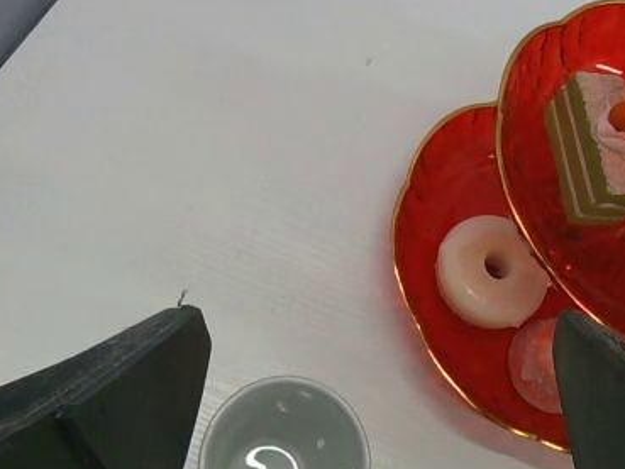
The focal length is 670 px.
Q1. The spot at column 395, row 212 is how far from the camera? (in cm)
A1. 38.3

Q2. The spot at column 275, row 180 is how far from the camera? (in cm)
A2. 42.2

Q3. The spot at column 415, row 349 is how far from the camera? (in cm)
A3. 38.8

Q4. The spot at column 290, row 353 is how far from the camera? (in cm)
A4. 37.8

Q5. The spot at column 114, row 115 is how far from the camera? (in cm)
A5. 42.5

Q6. The spot at column 219, row 441 is how far from the camera? (in cm)
A6. 27.8

Q7. Guess how far the spot at column 534, row 391 is from the lens. (in cm)
A7. 37.0

